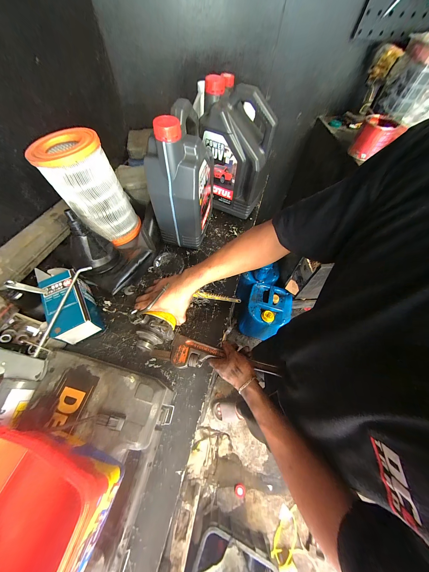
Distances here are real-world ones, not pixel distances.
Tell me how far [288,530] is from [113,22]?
2301mm

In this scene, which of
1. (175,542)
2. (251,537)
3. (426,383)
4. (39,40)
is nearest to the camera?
(426,383)

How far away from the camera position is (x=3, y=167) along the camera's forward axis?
0.494 m

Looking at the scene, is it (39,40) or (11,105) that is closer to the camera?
(11,105)

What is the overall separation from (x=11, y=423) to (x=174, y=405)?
280 millimetres

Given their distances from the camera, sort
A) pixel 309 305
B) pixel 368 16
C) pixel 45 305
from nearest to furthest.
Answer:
1. pixel 45 305
2. pixel 368 16
3. pixel 309 305

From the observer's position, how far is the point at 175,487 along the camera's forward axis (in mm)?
372

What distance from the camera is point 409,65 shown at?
66.0cm

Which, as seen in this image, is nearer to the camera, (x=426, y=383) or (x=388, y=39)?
(x=426, y=383)

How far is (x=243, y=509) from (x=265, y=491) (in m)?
0.146

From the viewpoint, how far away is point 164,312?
1.406 feet

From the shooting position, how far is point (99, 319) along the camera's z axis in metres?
0.529

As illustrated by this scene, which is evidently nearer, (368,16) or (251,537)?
(368,16)

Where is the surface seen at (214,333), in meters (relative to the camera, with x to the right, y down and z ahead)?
(0.000, 0.131, 0.518)

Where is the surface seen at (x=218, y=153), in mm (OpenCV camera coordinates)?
(11, -408, 579)

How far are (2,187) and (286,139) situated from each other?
108.2 centimetres

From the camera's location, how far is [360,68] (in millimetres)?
742

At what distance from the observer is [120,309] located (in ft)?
1.794

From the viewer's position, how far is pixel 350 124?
0.791m

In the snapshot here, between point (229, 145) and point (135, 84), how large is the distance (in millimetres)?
602

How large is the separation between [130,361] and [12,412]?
207 millimetres

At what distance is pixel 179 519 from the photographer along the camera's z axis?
2.791ft

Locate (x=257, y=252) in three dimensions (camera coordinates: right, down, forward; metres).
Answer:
(0.092, -0.072, 0.403)
